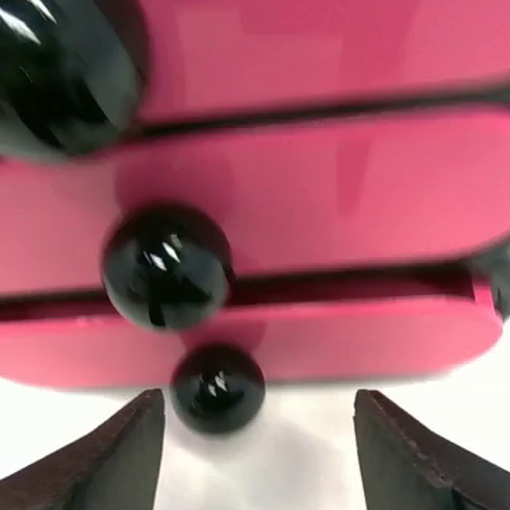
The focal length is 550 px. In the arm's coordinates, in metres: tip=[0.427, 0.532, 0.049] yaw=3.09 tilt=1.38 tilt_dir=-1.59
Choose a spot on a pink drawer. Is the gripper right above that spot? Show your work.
Pink drawer: pixel (422, 186)
Spot straight below the gripper: (281, 468)
Error right in the picture ≈ 0.044 m
Error up in the picture ≈ 0.030 m
Picture right, in the arm's axes = (cos(yaw), sin(yaw)) = (cos(3.09), sin(3.09)) = (-0.999, 0.052)
Picture up, in the arm's axes = (-sin(yaw), cos(yaw)) = (-0.052, -0.999)
Move = error right × picture right + error up × picture up = 0.044 × (-0.999, 0.052) + 0.030 × (-0.052, -0.999) = (-0.046, -0.028) m
Goal = tip + move = (0.427, 0.532) + (-0.046, -0.028) = (0.381, 0.504) m
Length of the move = √((-0.046)² + (-0.028)²) = 0.054 m
Lined up (within 0.02 m)? 0.054 ≥ 0.02, so no
